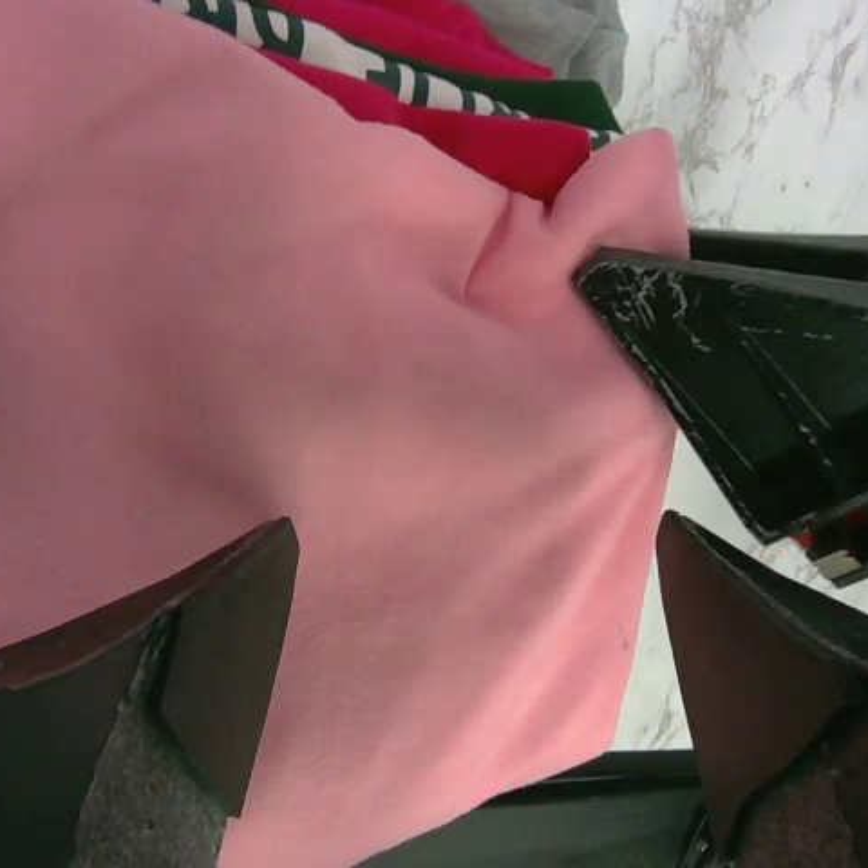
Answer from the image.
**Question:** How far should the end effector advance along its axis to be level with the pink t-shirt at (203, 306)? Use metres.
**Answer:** 0.025

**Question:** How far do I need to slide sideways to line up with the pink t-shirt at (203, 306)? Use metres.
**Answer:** left: 0.052

